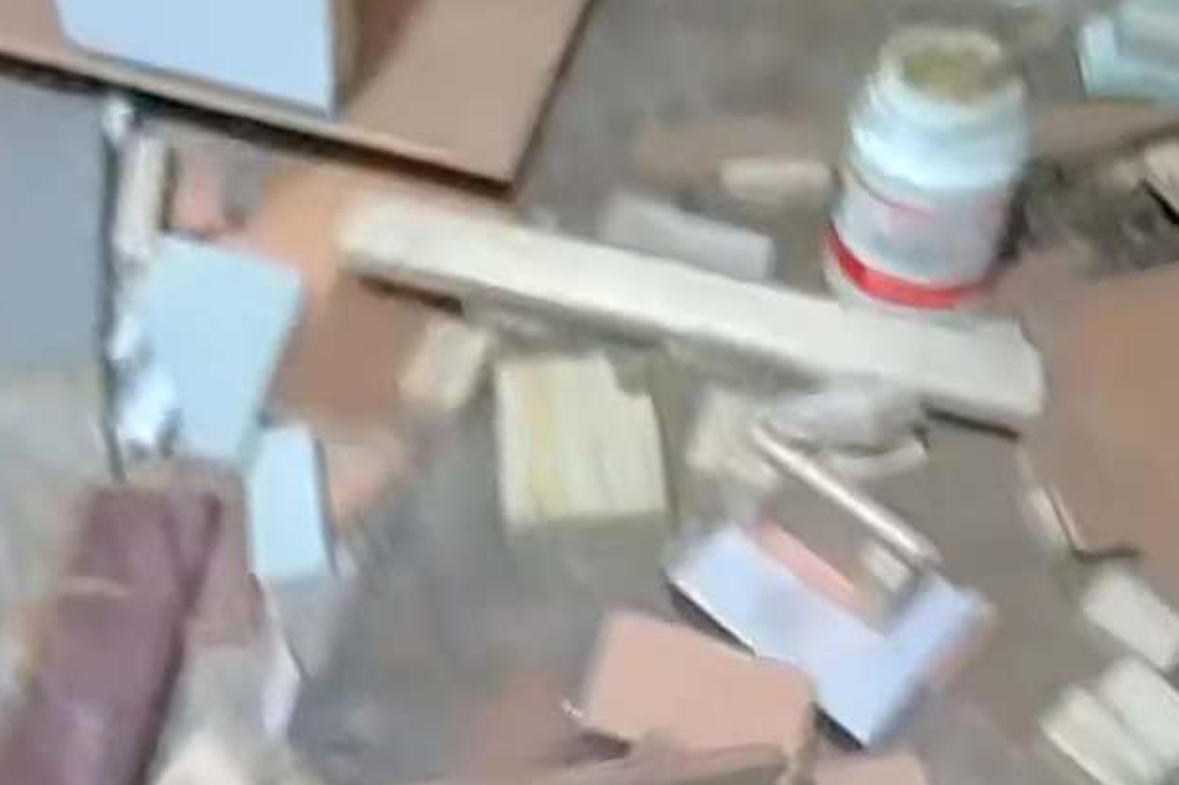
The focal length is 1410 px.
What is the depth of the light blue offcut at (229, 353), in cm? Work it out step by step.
Endpoints: (255, 253), (186, 456)
Real span ≈ 10.0 cm
Apparent span = sqrt((255 - 186)^2 + (456 - 253)^2) = 214 px
Distance = focal length * real span / apparent span = 1410 * 10.0 / 214 = 65.9 cm
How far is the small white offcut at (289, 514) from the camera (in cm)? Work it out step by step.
Endpoints: (278, 425), (297, 583)
Real span ≈ 7.0 cm
Apparent span = sqrt((297 - 278)^2 + (583 - 425)^2) = 159 px
Distance = focal length * real span / apparent span = 1410 * 7.0 / 159 = 62.1 cm
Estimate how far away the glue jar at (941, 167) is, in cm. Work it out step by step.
Endpoints: (959, 26), (903, 308)
Real span ≈ 13.3 cm
Apparent span = sqrt((959 - 903)^2 + (308 - 26)^2) = 288 px
Distance = focal length * real span / apparent span = 1410 * 13.3 / 288 = 65.1 cm
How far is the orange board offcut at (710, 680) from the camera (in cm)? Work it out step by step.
Endpoints: (586, 668), (813, 728)
Real span ≈ 8.8 cm
Apparent span = sqrt((813 - 586)^2 + (728 - 668)^2) = 235 px
Distance = focal length * real span / apparent span = 1410 * 8.8 / 235 = 52.8 cm
